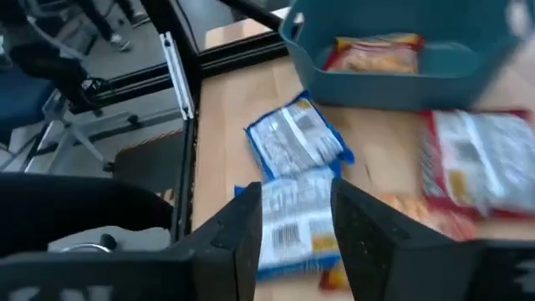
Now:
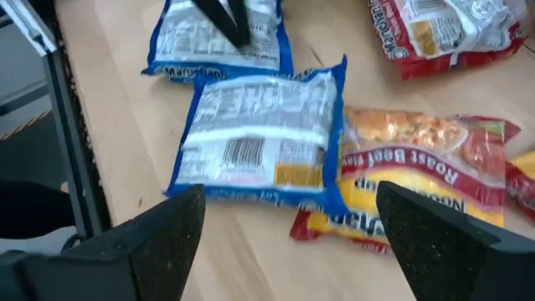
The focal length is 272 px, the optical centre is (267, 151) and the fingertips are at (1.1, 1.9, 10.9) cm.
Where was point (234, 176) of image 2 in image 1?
[284, 256]
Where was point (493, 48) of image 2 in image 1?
[522, 209]
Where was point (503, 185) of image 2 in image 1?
out of view
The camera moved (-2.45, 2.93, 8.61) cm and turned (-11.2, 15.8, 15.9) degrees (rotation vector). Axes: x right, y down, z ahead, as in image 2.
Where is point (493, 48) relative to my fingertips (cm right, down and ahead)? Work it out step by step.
In image 1: (522, 209)
Lens distortion: small
Without the rotation = (522, 209) rotated by (11.2, -15.8, -15.9) degrees = (407, 100)
Disparity in x = 407 − 493 = -86 px
Pixels from centre = 407 − 267 = 140 px
Depth = (focal length × move right − pixels from centre × move ahead) ÷ disparity = (272 × (-2.45) − 140 × 8.61) ÷ (-86) = (-666.4 − 1205.4) ÷ (-86) = -1871.8 ÷ (-86) = 21.8 cm
Right of the camera ≈ 18.3 cm
Down from the camera ≈ -8.4 cm
From the fingertips = (right, down, depth) − fingertips = (18.3, -8.4, 21.8) − (1.1, 1.9, 10.9) = (17.2, -10.3, 10.9) cm
Between the fingers? no
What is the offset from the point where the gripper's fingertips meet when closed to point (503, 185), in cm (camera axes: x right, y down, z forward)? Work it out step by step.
In image 1: out of view, so can't triangulate
Estimated depth ≈ 17.2 cm
Right of the camera ≈ 15.1 cm
Down from the camera ≈ 2.2 cm
From the fingertips = (right, down, depth) − fingertips = (15.1, 2.2, 17.2) − (1.1, 1.9, 10.9) = (14.0, 0.3, 6.3) cm
Between the fingers? no
